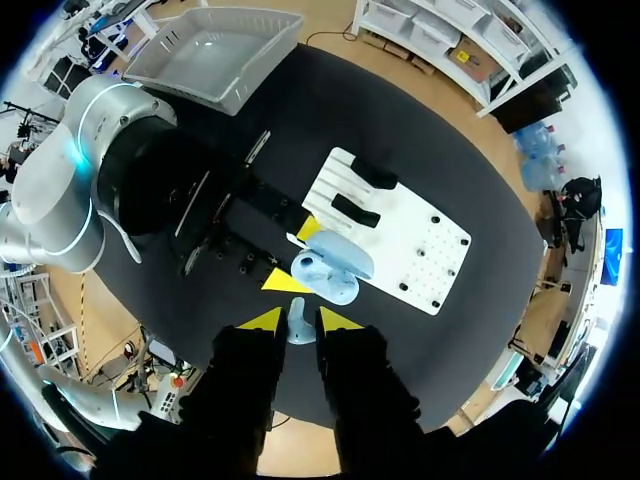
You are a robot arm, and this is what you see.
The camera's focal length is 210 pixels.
Tell me how far into the scene the earbud at 300,324 sits, measured from the camera. (Unit: cm)
9.7 cm

Say how far the earbud at 300,324 is from the spot at 371,198. (Unit: cm)
24.6 cm

The spot at 371,198 is how far from the camera in cm?
30.2 cm

Check: the spot at 404,242 nearer than 10 cm to camera?
No

From where this photo was taken, how far away is the spot at 293,109 in cm?
30.4 cm

Now find how far the spot at 293,109 is from the spot at 426,167. (Unit: cm)
24.2 cm

Can you estimate how far the spot at 411,220 is from the spot at 175,263 in cm?
39.4 cm

How far away does the spot at 411,220 sit from the point where this was shot in cm?
30.3 cm

